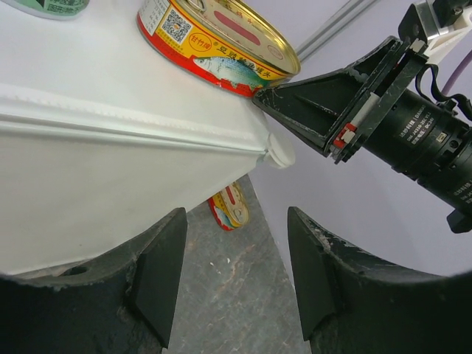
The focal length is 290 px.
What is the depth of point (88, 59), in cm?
16.5
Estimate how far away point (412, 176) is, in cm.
22.9
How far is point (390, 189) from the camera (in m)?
0.614
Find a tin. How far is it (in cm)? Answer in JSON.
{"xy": [228, 206], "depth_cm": 61.5}
